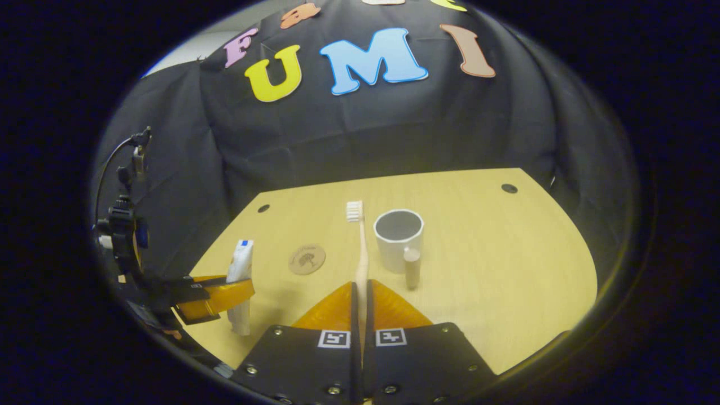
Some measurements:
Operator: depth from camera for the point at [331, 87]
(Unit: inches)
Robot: The distance between the camera and the point at [331, 87] comes out to 20.9 inches.
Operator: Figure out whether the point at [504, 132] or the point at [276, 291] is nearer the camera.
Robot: Of the point at [276, 291] and the point at [504, 132], the one in front from the camera's view is the point at [276, 291].
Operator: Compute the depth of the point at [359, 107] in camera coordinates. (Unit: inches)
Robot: Along the camera's viewing axis, the point at [359, 107] is 21.8 inches out.
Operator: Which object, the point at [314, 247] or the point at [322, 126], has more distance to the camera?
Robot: Checking the point at [314, 247] against the point at [322, 126], the farther from the camera turns out to be the point at [322, 126].
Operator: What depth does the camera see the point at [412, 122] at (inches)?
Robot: The distance between the lens and the point at [412, 122] is 20.9 inches.
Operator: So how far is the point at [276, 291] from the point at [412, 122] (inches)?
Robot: Measured point to point, the point at [276, 291] and the point at [412, 122] are 25.9 inches apart.
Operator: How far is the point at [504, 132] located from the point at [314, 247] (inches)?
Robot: The actual distance between the point at [504, 132] and the point at [314, 247] is close to 28.7 inches.
